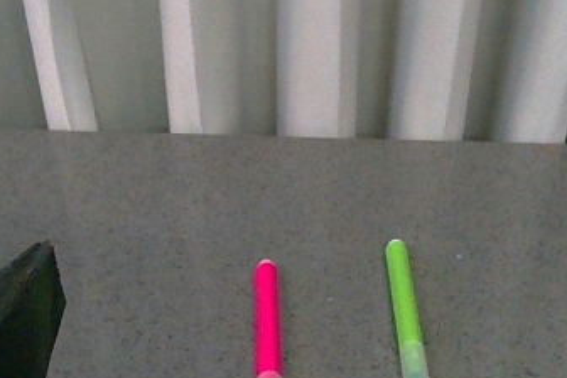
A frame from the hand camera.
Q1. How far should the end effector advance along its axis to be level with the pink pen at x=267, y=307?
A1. Approx. 24.1 cm.

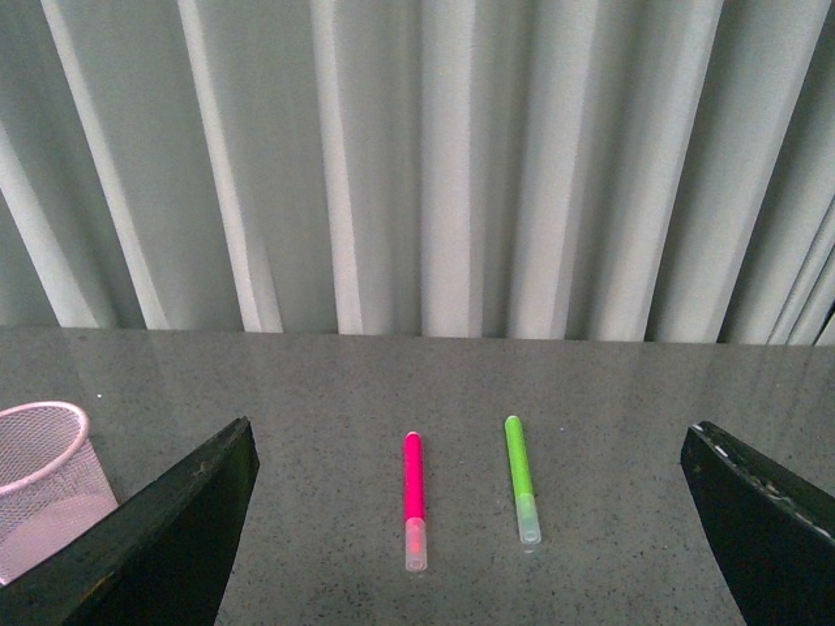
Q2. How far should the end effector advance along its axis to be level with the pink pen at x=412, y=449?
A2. Approx. 26.5 cm.

